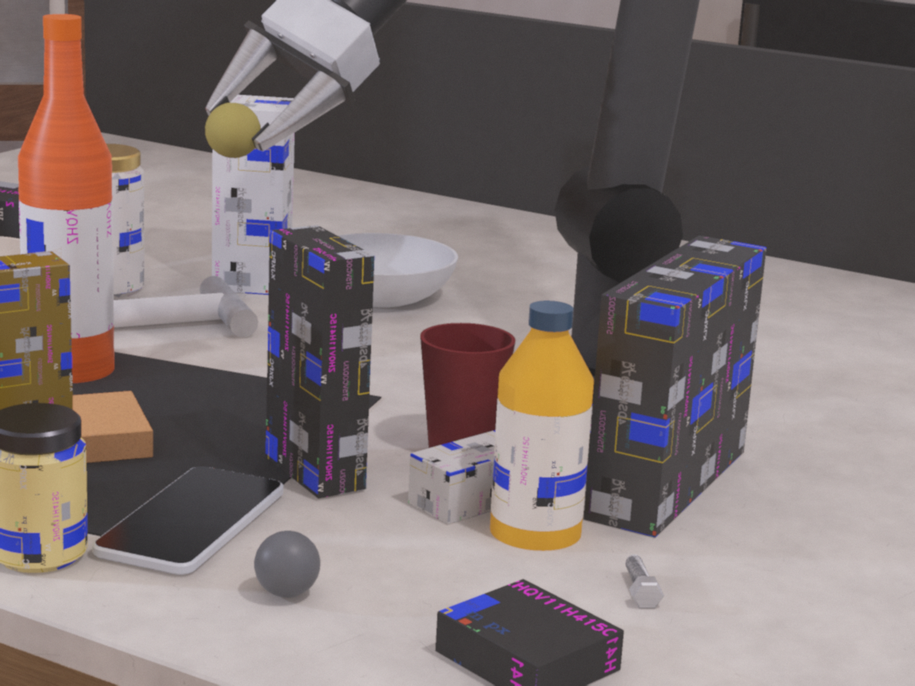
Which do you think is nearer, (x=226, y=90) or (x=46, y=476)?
(x=46, y=476)

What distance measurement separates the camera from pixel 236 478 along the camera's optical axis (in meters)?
1.299

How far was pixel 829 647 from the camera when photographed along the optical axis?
111.8 centimetres

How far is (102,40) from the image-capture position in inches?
93.58

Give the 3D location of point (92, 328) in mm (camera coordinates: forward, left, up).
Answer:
(1486, 306, 12)

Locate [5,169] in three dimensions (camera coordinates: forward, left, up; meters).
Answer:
(2.194, 0.559, 0.215)

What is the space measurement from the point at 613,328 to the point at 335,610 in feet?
0.914

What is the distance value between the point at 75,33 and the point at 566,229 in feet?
1.418

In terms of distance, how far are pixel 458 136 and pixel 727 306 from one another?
2.924 ft

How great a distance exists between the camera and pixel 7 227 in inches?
69.67

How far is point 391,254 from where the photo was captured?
1823 mm

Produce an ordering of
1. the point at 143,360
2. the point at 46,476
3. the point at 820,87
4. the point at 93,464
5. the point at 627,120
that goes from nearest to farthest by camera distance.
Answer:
the point at 46,476 < the point at 93,464 < the point at 627,120 < the point at 143,360 < the point at 820,87

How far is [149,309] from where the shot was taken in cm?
163.1

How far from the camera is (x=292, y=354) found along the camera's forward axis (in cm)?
129.6

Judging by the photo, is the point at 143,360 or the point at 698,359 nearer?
the point at 698,359

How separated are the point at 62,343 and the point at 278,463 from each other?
20.0 cm

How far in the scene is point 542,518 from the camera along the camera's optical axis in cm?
122.3
